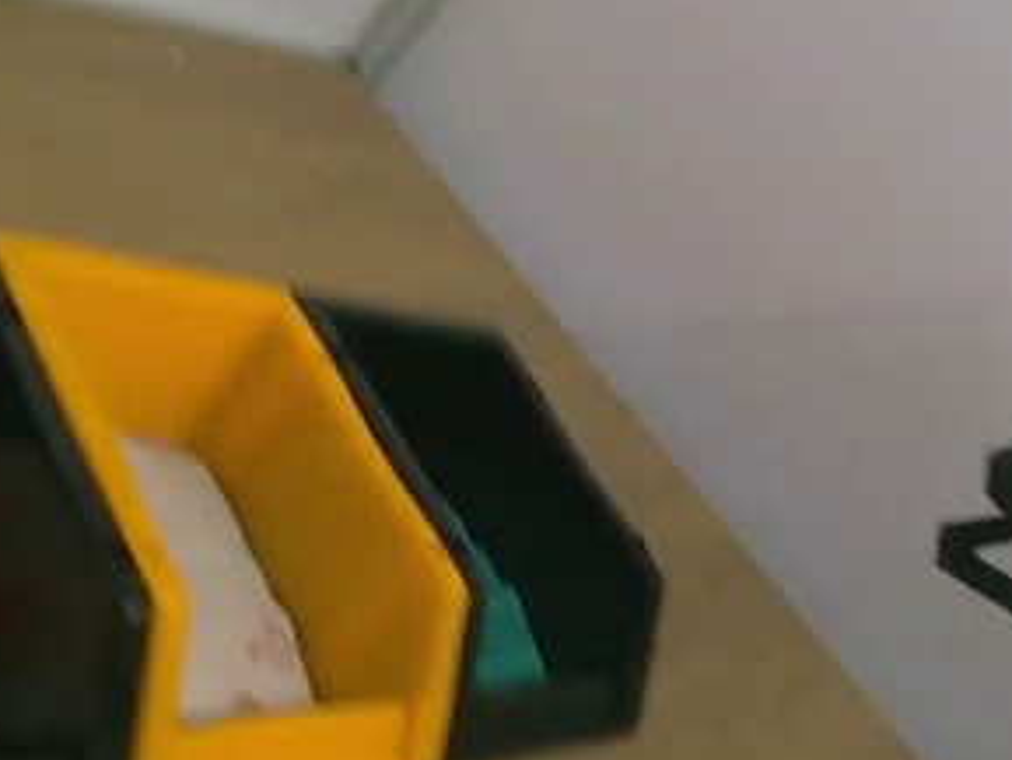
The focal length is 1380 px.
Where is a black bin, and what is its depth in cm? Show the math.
Location: (470, 436)
Opposite edges: (447, 325), (574, 740)
Size in the image = sqrt((574 - 447)^2 + (740 - 325)^2) = 434 px
Physical size ≈ 17.7 cm
Distance = focal length * physical size / size in the image = 1380 * 17.7 / 434 = 56.3 cm
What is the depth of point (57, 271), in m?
0.423
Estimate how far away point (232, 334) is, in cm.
48.9
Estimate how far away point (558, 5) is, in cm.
90.5
